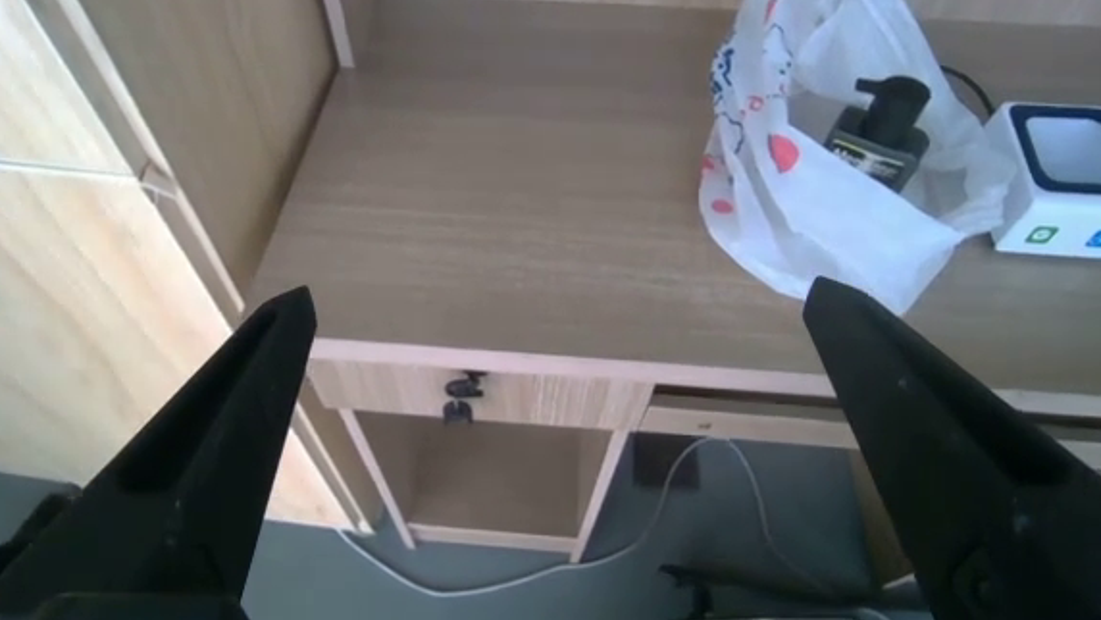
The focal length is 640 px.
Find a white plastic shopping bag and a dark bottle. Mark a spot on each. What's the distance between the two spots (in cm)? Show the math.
White plastic shopping bag: pixel (803, 220), depth: about 43.7 cm
Dark bottle: pixel (876, 139), depth: about 42.3 cm
Offset across the image: about 6.7 cm
Depth offset = 43.7 - 42.3 = 1.4 cm
Total distance = sqrt(offset across the image^2 + depth offset^2) = sqrt(6.7^2 + 1.4^2) = 6.8 cm
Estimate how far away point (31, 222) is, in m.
0.436
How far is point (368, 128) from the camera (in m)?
0.573
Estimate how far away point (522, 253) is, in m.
0.490
